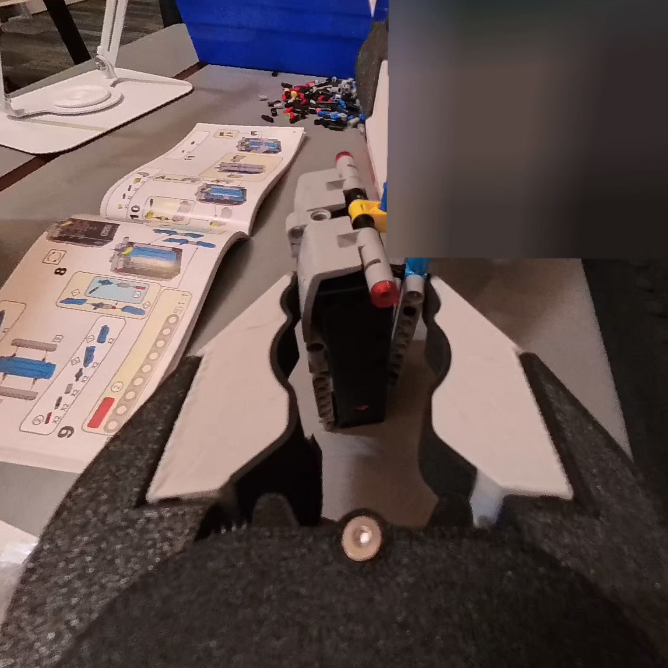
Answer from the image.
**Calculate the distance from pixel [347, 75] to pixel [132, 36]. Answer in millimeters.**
3508 mm

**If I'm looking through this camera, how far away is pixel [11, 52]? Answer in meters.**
2.61 m

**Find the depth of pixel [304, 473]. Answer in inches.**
7 in

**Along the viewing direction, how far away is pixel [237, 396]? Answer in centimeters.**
8 cm

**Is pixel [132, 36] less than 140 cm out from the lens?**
Nope

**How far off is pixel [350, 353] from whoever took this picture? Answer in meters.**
0.13 m

